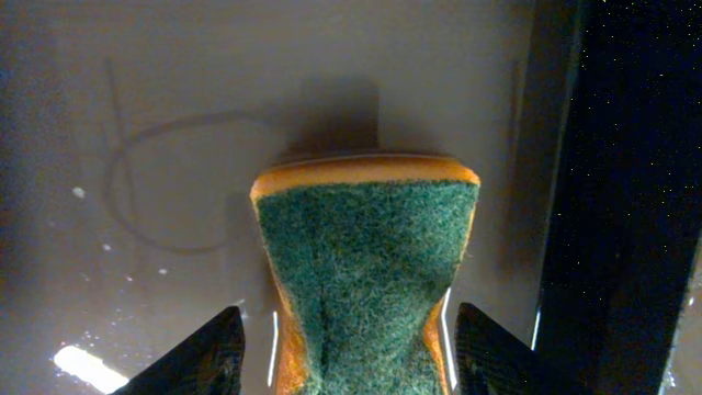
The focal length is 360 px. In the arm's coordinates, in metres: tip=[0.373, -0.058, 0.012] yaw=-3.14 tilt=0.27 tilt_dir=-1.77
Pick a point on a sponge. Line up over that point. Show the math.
Sponge: pixel (368, 263)
Spot straight below the gripper: (349, 324)
Error right in the image ≈ 0.004 m
Error up in the image ≈ 0.019 m
Image right, in the arm's axes = (cos(yaw), sin(yaw)) = (cos(-3.14), sin(-3.14)) = (-1.000, -0.002)
Image up, in the arm's axes = (-sin(yaw), cos(yaw)) = (0.002, -1.000)
Move = error right × image right + error up × image up = 0.004 × (-1.000, -0.002) + 0.019 × (0.002, -1.000) = (-0.004, -0.019) m
Target = tip + move = (0.373, -0.058) + (-0.004, -0.019) = (0.369, -0.077) m
Length of the move = √((-0.004)² + (-0.019)²) = 0.019 m
Lined up before the move (within 0.02 m)? 0.019 < 0.02, so yes
